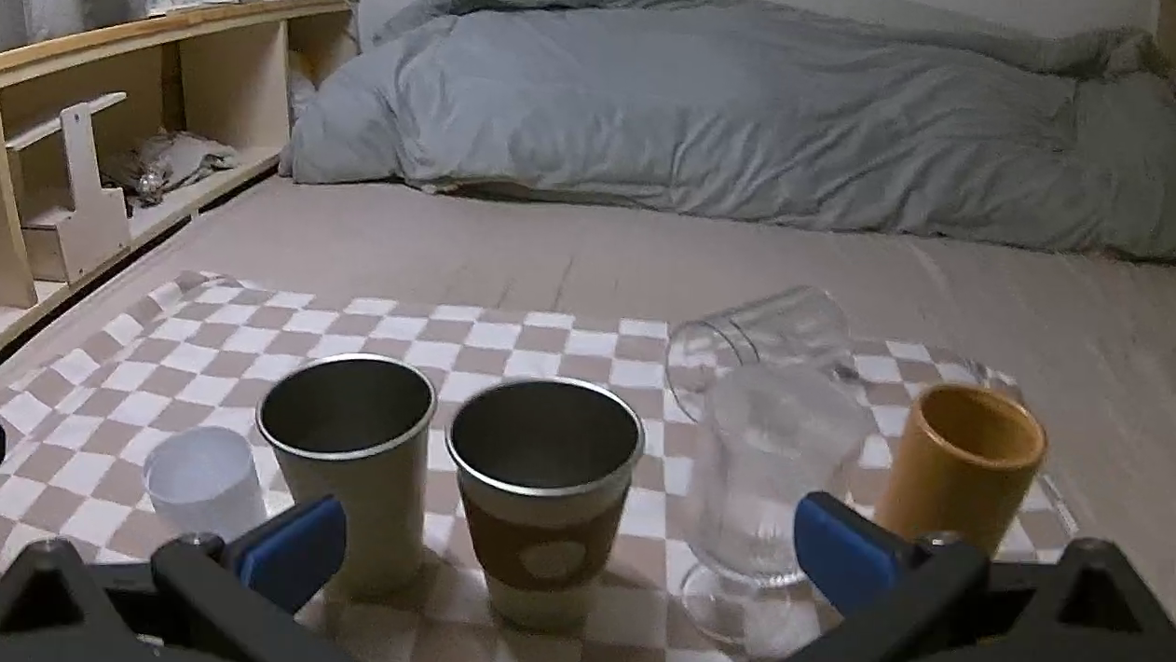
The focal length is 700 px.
Question: If you measured the sleeved cup seen at (545,501) with a tape, what would you get along its longest side in cm?
Answer: approximately 11.7 cm

Question: From the camera, how far is the sleeved cup seen at (545,501) in cm?
Answer: approximately 26.8 cm

Question: depth check: the orange cup seen at (967,468) vs the cloth seen at (469,333), which is farther
Answer: the cloth

Question: Which is farther from the spot the photo was taken from, the cream tumbler seen at (349,473) or the grey duvet seen at (748,128)?
Answer: the grey duvet

Question: The white cup seen at (205,482) — depth in cm?
Answer: approximately 35.6 cm

